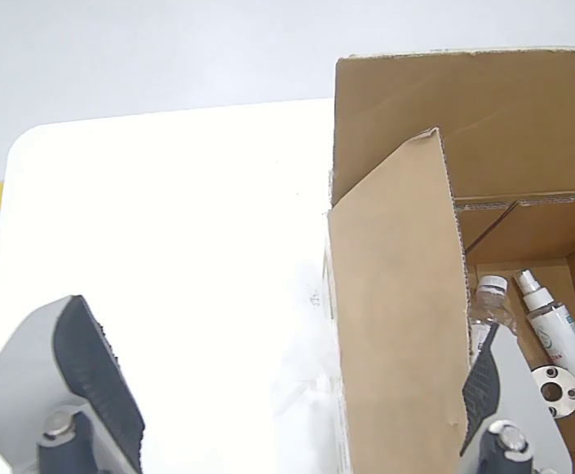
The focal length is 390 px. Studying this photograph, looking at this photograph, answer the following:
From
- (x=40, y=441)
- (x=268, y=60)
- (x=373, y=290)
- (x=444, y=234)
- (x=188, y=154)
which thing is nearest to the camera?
(x=40, y=441)

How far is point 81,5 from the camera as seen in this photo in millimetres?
1522

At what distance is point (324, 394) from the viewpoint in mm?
421

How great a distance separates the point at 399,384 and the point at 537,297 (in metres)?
0.29

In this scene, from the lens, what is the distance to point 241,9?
1495mm

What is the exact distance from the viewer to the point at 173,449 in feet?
1.31

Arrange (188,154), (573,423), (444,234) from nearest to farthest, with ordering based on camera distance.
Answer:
(444,234)
(573,423)
(188,154)

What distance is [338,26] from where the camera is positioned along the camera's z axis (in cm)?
145.7

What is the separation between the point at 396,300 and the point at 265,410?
0.852 feet

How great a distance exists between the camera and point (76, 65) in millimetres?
1411

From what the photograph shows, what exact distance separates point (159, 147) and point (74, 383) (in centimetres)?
49.6

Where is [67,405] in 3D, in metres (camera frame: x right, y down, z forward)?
(-0.050, 0.038, 0.082)

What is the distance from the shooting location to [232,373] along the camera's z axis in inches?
16.98

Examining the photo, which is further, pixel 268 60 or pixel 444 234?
pixel 268 60

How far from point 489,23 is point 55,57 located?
1.51 meters

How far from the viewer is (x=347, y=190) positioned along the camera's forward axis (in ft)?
1.01

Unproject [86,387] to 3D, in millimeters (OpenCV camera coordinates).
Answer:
(-49, 36, 89)

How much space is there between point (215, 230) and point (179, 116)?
0.577ft

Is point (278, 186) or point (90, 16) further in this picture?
point (90, 16)

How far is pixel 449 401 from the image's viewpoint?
180mm

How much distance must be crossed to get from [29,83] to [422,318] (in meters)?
1.61

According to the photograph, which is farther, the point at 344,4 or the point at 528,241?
the point at 344,4

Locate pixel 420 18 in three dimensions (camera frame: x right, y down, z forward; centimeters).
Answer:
(46.3, -75.7, 146.8)
